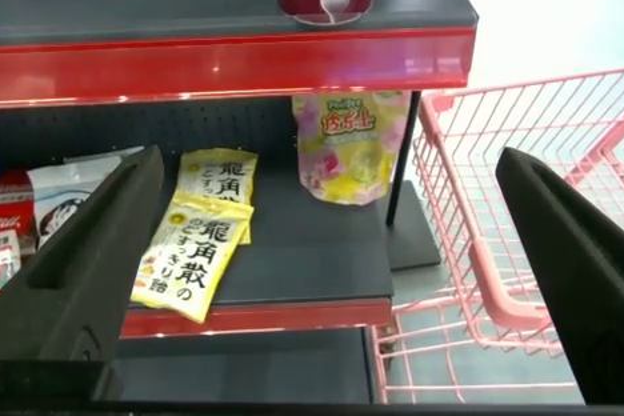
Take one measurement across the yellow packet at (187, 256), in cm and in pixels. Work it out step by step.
Actual size ~ 17.9 cm
Endpoints: (164, 307), (214, 198)
Size in the image = sqrt((214 - 164)**2 + (307 - 198)**2) = 120 px
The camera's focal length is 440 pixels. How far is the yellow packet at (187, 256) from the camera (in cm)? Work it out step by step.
Depth = focal length * actual size / size in the image = 440 * 17.9 / 120 = 65.6 cm
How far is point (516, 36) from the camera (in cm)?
185.2
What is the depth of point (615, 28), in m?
1.876
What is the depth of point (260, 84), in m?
0.291
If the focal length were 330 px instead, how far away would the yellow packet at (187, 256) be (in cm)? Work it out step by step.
Depth = focal length * actual size / size in the image = 330 * 17.9 / 120 = 49.2 cm
